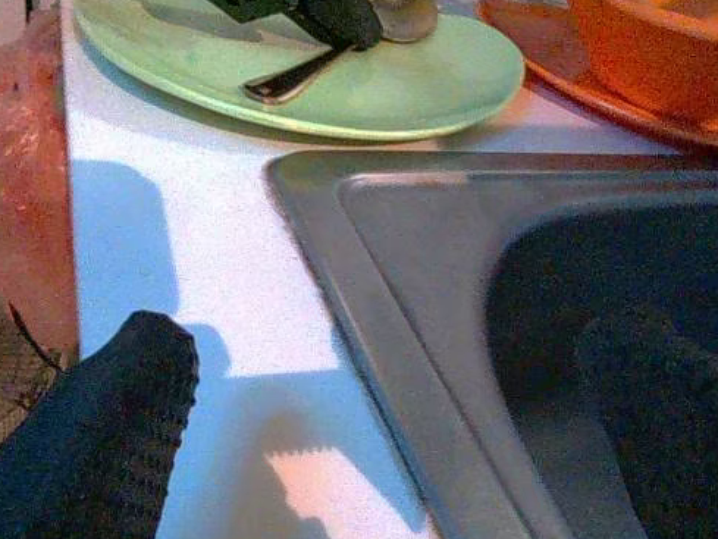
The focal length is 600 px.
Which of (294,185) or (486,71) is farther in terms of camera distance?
(486,71)

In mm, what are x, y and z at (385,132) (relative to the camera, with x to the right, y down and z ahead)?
(10, -54, 235)

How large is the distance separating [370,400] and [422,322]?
3.3 centimetres

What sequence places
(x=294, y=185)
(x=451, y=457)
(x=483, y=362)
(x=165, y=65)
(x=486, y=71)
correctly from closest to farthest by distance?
(x=451, y=457)
(x=483, y=362)
(x=294, y=185)
(x=165, y=65)
(x=486, y=71)

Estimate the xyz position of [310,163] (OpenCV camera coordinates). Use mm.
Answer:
(-18, -39, 222)

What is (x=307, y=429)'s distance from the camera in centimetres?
14.0

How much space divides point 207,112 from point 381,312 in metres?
0.12

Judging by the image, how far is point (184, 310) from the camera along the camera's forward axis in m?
0.16

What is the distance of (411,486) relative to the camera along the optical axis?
133 millimetres

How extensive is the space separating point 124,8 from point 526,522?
0.28 meters

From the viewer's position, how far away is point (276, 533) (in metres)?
0.12

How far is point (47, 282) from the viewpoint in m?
0.52

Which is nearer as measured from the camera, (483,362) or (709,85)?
(483,362)

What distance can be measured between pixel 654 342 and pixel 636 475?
0.065 feet

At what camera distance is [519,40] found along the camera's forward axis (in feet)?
1.23

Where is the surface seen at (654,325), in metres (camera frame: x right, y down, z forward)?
(0.045, 0.009, 0.089)

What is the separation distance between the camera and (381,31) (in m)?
0.32

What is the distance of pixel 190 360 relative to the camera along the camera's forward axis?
95 mm

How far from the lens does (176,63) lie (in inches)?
10.10

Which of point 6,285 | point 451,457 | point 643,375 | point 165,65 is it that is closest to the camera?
point 643,375

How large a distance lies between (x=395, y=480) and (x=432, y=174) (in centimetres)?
13.8
